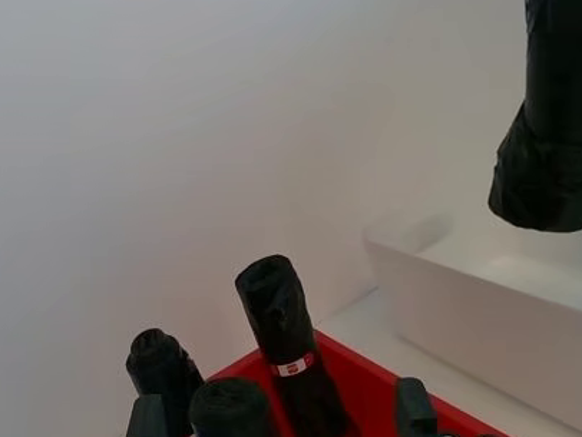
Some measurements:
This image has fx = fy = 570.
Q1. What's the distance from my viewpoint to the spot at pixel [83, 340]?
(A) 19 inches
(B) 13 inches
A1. (A)

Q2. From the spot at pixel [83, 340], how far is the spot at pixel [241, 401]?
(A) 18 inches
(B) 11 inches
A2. (B)

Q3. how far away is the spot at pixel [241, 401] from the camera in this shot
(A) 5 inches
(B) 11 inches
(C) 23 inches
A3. (B)

